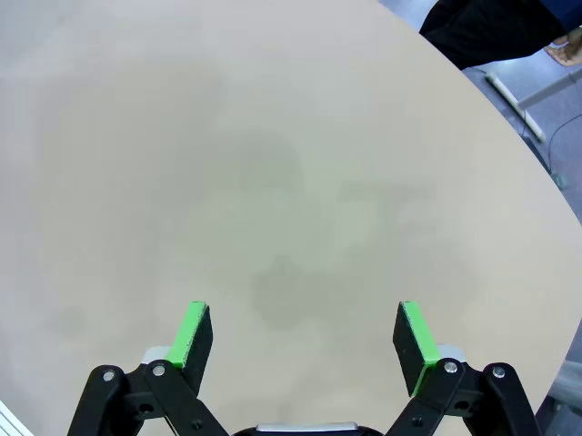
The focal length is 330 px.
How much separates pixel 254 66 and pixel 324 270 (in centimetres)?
19.2

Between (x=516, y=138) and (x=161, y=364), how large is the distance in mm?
423

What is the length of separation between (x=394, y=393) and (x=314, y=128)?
24.9 cm

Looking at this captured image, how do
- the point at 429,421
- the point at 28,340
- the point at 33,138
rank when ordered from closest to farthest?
the point at 429,421 → the point at 28,340 → the point at 33,138

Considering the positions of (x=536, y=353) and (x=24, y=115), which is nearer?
(x=24, y=115)

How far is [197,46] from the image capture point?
0.27 m

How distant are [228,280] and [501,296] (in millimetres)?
278

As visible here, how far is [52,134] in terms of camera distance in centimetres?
23.7

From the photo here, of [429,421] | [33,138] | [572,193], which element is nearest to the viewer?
[429,421]

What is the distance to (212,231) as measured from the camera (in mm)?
254

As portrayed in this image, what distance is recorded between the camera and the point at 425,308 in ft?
0.91

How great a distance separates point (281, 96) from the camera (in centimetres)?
27.7

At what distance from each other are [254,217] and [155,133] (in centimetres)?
11.2

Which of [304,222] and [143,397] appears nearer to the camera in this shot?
[143,397]

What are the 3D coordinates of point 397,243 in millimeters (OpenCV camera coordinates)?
(93, 16, 280)

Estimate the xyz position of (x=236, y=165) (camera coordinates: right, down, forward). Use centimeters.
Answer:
(-4.5, -4.9, 26.3)

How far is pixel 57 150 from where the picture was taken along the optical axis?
0.24m

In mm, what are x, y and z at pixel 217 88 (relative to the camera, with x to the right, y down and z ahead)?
(-66, -121, 268)

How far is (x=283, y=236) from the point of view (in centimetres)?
26.3

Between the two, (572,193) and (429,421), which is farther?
(572,193)

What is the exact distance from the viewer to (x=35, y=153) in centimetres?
23.2

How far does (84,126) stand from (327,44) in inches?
9.61

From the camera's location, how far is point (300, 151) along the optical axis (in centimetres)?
27.4
